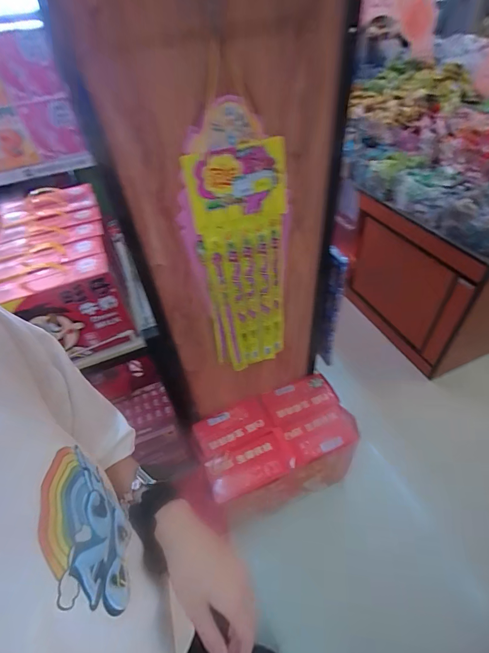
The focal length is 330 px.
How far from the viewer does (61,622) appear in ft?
0.670

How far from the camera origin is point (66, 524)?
0.225 metres

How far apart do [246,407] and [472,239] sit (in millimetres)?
1110

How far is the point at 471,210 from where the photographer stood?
51.99 inches

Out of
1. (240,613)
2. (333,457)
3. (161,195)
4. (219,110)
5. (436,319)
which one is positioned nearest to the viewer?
(240,613)

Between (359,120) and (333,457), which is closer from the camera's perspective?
(333,457)

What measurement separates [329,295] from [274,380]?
42.1 centimetres

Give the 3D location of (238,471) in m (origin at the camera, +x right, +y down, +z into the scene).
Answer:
(-0.020, 0.481, 1.099)

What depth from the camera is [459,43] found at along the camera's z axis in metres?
1.955

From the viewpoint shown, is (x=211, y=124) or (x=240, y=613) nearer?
(x=240, y=613)

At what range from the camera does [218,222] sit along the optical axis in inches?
26.10

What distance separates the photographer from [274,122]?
2.858ft

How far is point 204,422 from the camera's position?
1200 mm

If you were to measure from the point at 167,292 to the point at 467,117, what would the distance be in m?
1.683

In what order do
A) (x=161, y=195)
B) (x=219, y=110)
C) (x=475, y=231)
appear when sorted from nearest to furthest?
(x=219, y=110), (x=161, y=195), (x=475, y=231)

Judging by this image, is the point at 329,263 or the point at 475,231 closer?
the point at 329,263

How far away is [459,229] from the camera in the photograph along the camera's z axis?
137.7 centimetres

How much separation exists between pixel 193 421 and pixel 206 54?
3.441 ft

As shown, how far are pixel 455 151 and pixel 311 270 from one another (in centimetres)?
120.7

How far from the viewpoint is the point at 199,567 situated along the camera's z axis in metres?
0.342

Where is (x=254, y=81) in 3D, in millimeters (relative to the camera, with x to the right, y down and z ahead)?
(18, -459, 622)

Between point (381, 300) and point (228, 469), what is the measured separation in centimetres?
139.5

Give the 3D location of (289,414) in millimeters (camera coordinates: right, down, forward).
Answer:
(168, 324, 1224)
